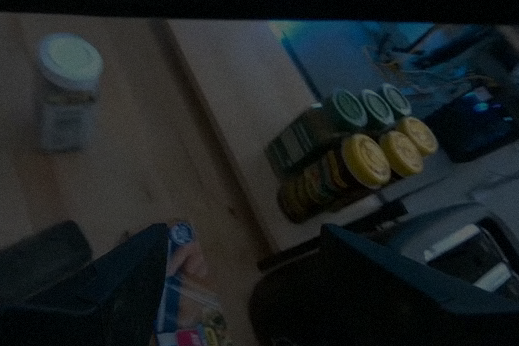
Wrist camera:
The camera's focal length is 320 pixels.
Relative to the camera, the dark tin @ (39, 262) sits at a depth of 8 inches.
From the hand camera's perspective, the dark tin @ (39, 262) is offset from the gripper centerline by 2 inches down.
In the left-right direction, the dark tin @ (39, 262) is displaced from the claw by 5 inches left.
